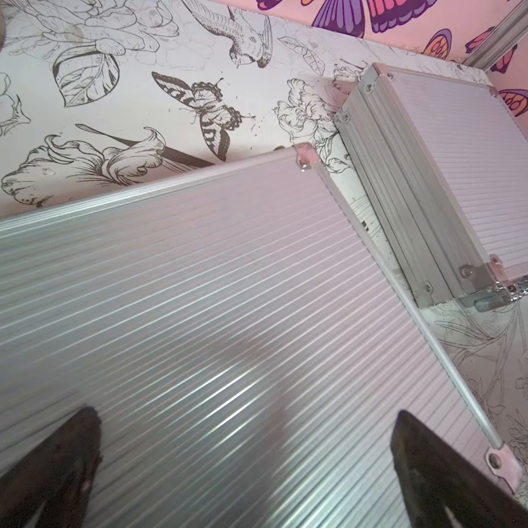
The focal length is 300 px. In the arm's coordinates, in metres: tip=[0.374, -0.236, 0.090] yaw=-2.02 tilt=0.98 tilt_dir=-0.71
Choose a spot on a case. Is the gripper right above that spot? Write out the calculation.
Case: pixel (199, 303)
Spot straight below the gripper: (227, 425)
Error right in the picture ≈ -0.013 m
Error up in the picture ≈ 0.044 m
Picture right, in the arm's axes = (cos(yaw), sin(yaw)) = (cos(-2.02), sin(-2.02)) = (-0.434, -0.901)
Picture up, in the arm's axes = (-sin(yaw), cos(yaw)) = (0.901, -0.434)
Move = error right × picture right + error up × picture up = -0.013 × (-0.434, -0.901) + 0.044 × (0.901, -0.434) = (0.045, -0.007) m
Target = tip + move = (0.374, -0.236) + (0.045, -0.007) = (0.419, -0.243) m
Length of the move = √(0.045² + (-0.007)²) = 0.046 m
Lined up (within 0.02 m)? 0.046 ≥ 0.02, so no
